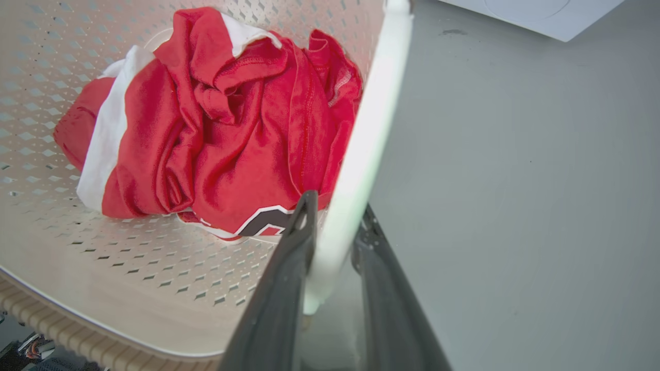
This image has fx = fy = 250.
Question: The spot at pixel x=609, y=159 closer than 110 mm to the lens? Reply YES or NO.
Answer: NO

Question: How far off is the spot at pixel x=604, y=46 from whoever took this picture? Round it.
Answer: Maybe 29 cm.

